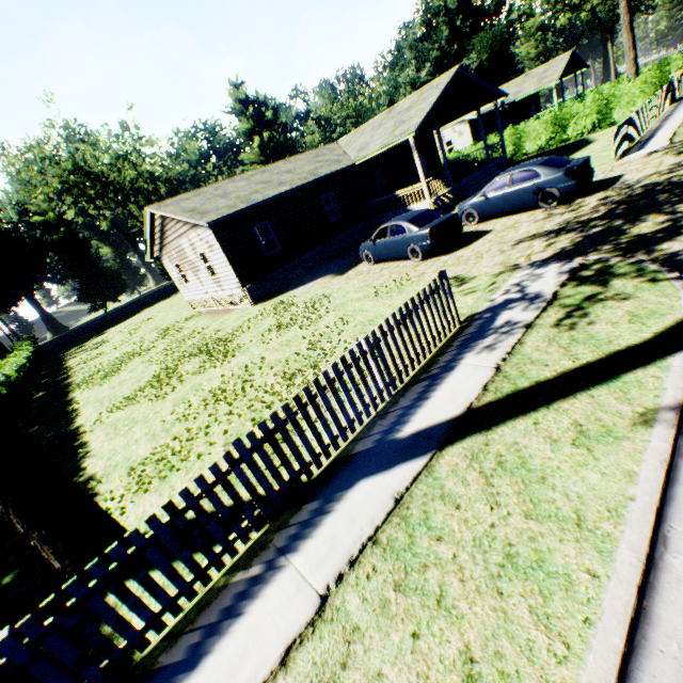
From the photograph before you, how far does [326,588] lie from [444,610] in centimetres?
120

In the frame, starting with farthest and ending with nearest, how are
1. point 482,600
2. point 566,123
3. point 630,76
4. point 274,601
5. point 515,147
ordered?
point 515,147
point 566,123
point 630,76
point 274,601
point 482,600

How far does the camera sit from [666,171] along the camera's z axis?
1059 centimetres

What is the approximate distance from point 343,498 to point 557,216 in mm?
11605

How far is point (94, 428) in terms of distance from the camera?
1100cm

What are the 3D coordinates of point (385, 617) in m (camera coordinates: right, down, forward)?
(0.39, 2.45, 3.04)

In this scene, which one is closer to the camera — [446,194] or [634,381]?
[634,381]

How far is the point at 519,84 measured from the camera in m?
41.5

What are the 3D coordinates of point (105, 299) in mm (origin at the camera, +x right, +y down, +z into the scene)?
(-49016, -8741, 70812)

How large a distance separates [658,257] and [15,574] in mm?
13029

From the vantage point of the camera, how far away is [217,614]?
370 centimetres

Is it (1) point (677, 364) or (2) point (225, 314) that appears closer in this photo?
(1) point (677, 364)

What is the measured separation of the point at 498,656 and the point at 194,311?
85.7 ft

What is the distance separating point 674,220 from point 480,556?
8917mm

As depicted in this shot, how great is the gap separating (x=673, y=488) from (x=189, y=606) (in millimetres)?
5235

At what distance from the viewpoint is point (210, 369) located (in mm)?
11547

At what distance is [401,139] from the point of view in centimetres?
1741

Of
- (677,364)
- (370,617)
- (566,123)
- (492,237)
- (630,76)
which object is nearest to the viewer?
(370,617)

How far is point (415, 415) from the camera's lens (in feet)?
17.2

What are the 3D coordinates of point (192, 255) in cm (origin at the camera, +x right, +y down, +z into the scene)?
(-855, -493, 1961)

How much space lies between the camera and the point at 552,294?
22.3 ft

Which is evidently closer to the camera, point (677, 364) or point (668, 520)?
point (668, 520)

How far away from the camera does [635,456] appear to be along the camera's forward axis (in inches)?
134
